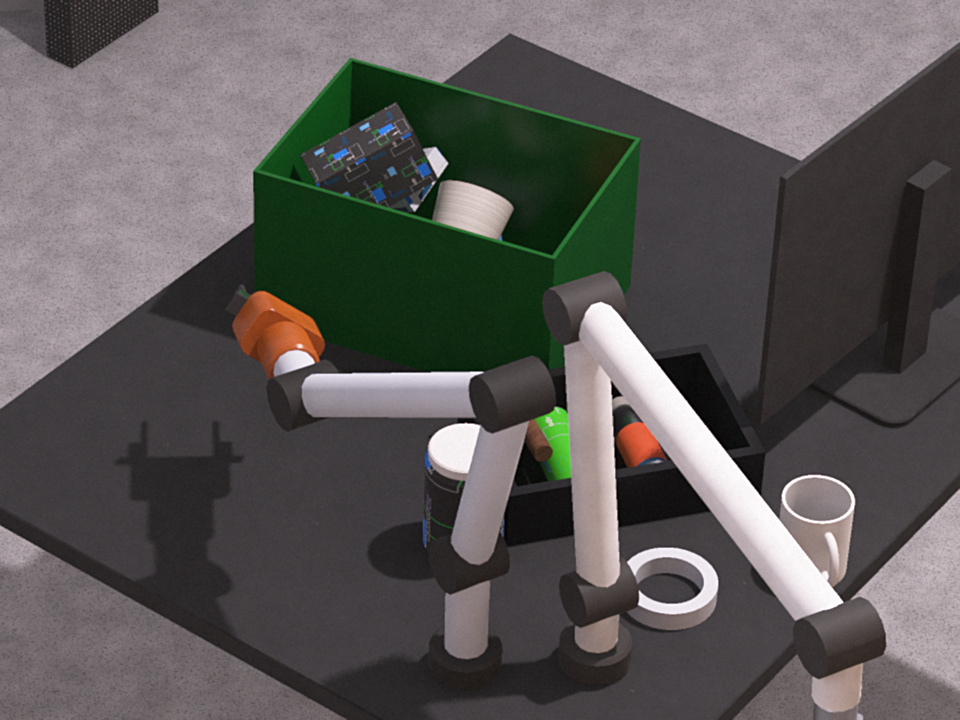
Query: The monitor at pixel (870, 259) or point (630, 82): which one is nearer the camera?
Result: The monitor at pixel (870, 259).
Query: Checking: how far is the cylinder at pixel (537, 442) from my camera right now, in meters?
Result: Approx. 3.96 metres.
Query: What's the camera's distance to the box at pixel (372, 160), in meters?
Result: Approx. 4.13 metres.
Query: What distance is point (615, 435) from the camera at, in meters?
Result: Approx. 4.04 metres.
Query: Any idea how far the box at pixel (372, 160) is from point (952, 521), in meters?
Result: Approx. 1.37 metres.
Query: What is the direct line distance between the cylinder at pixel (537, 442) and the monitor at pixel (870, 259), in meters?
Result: Approx. 0.44 metres.
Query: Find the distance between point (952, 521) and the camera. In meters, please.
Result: Approx. 5.13 metres.
